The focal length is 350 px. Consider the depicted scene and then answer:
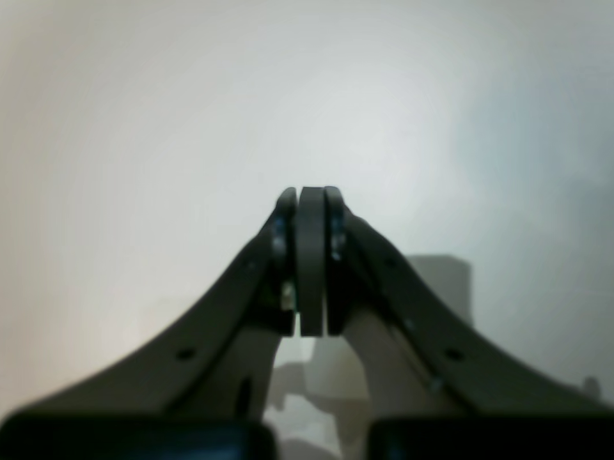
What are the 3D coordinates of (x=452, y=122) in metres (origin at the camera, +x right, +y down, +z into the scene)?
(0.065, -0.048, 0.151)

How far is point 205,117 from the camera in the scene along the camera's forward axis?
180mm

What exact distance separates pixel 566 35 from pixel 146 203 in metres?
0.211

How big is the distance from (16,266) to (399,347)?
233 mm

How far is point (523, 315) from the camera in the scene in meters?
0.147

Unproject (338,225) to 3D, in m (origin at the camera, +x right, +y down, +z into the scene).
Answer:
(0.009, -0.001, 0.095)

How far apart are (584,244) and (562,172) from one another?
33 millimetres

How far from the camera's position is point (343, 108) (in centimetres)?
16.3

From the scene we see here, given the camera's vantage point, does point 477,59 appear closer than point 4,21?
Yes

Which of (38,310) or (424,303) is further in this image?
(38,310)

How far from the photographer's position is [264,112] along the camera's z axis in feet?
0.565

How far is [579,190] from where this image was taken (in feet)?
0.456

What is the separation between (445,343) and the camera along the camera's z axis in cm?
5.8

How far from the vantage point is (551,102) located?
0.140 meters

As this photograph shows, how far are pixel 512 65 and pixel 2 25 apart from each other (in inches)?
10.47

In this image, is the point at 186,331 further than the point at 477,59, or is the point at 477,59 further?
the point at 477,59

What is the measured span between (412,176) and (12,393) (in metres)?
0.257

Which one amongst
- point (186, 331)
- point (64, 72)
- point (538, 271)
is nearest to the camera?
point (186, 331)

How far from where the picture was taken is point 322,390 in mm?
172

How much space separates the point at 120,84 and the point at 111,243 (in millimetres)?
82

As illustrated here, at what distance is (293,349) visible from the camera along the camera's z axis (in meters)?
0.175

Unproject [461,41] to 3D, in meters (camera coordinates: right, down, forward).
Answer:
(0.068, -0.083, 0.148)

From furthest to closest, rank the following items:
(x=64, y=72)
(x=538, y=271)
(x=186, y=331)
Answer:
(x=64, y=72)
(x=538, y=271)
(x=186, y=331)
